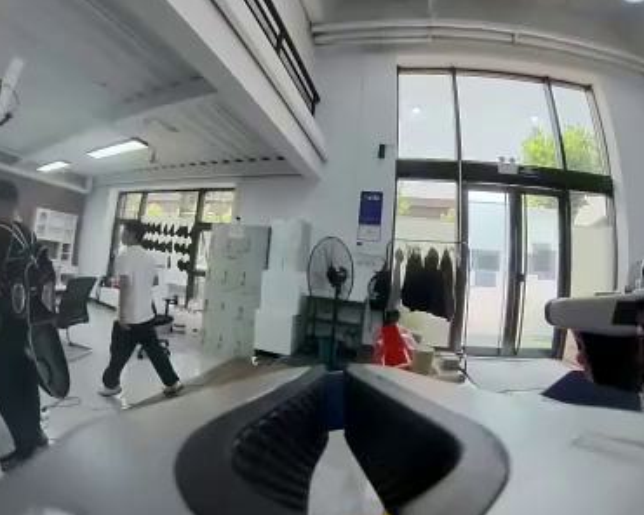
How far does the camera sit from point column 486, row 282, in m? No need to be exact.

That's 3.3 meters.

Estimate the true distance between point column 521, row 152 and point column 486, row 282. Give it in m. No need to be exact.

Looks like 2.1 meters.

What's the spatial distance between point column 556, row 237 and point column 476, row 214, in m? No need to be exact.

My estimate is 1.3 meters.

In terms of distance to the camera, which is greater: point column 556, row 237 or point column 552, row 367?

Point column 556, row 237 is the more distant one.

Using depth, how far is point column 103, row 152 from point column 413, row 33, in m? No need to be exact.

They're about 4.7 meters apart.

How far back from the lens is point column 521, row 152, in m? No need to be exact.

Around 3.1 meters.

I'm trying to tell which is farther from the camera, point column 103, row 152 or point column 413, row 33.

I think point column 413, row 33.

